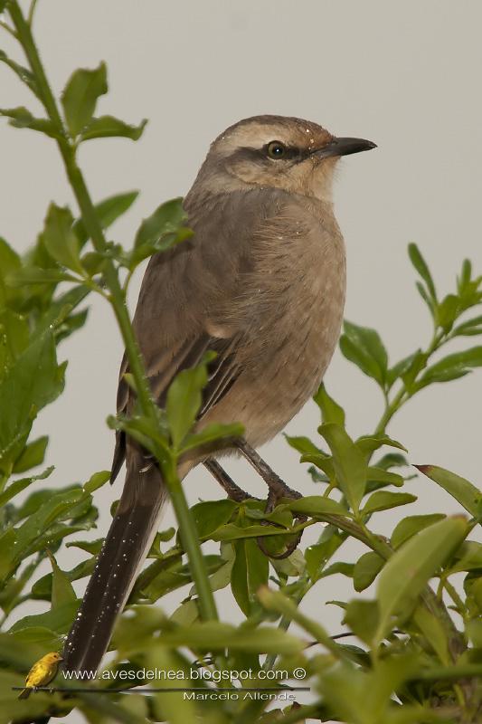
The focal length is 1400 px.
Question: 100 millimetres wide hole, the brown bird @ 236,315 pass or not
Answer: yes

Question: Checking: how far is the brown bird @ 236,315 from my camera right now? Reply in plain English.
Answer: The estimated depth of the brown bird @ 236,315 from the camera is 524 millimetres.

